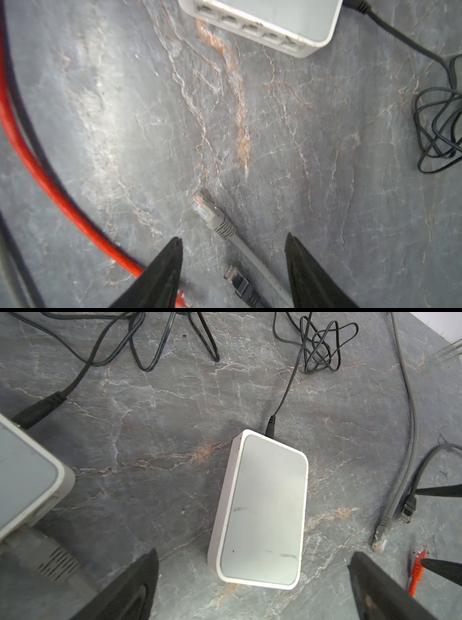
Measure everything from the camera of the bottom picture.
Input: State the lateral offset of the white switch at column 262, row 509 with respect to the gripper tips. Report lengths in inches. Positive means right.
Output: +0.5
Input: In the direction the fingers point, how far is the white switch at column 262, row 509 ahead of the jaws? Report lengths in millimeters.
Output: 63
